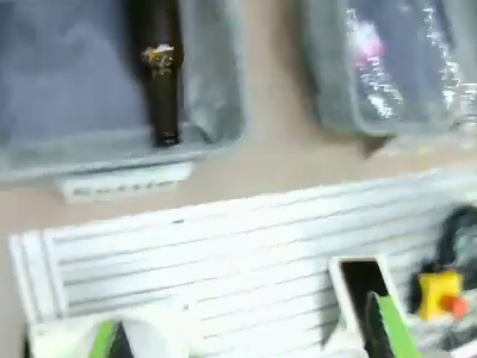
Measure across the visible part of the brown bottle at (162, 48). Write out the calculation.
Real span ≈ 4.6 cm
Endpoints: (135, 51), (182, 46)
Apparent span = √((182 - 135)² + (51 - 46)²) = 47 px
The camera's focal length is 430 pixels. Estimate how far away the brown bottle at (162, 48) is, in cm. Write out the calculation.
Depth = focal length · real span / apparent span = 430 · 4.6 / 47 = 42.1 cm
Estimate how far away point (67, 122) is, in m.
0.422
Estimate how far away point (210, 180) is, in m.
0.478
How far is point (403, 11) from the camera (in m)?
0.512
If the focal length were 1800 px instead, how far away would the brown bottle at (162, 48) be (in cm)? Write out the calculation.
Depth = focal length · real span / apparent span = 1800 · 4.6 / 47 = 176.2 cm
